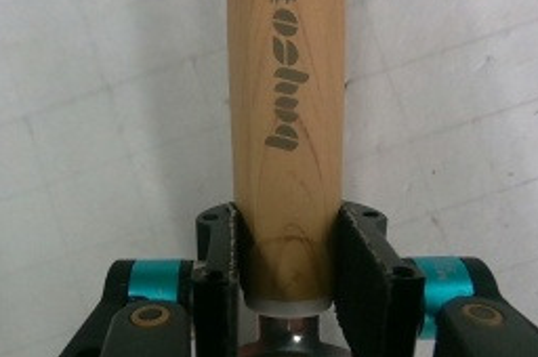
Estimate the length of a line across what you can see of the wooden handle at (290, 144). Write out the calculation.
Actual span ~ 1.9 cm
Edges: (234, 144), (341, 144)
Span in pixels = 341 - 234 = 107 px
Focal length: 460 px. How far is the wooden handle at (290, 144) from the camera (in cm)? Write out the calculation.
Depth = focal length * actual span / span in pixels = 460 * 1.9 / 107 = 8.2 cm
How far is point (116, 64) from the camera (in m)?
0.12
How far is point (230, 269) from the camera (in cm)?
7.1
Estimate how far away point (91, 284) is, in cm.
11.9
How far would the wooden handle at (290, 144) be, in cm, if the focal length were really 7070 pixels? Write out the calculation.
Depth = focal length * actual span / span in pixels = 7070 * 1.9 / 107 = 125.5 cm
